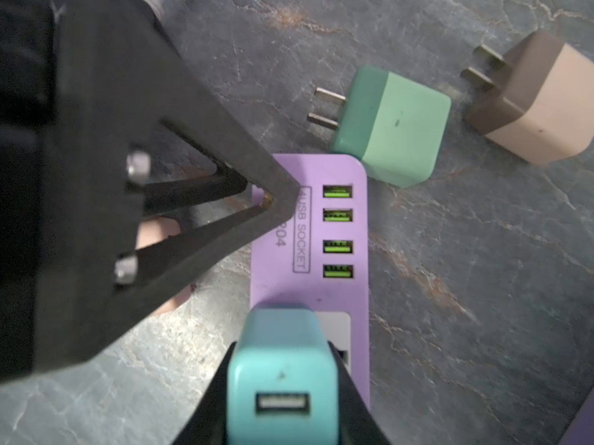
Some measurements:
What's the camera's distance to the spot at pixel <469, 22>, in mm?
150 mm.

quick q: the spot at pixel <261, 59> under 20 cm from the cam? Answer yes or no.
Yes.

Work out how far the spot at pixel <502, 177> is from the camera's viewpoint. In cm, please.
14.6 cm.

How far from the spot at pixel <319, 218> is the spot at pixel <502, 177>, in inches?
4.4 in.

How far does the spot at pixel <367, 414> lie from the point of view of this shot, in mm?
67 mm.

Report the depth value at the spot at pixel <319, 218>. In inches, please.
4.2 in.

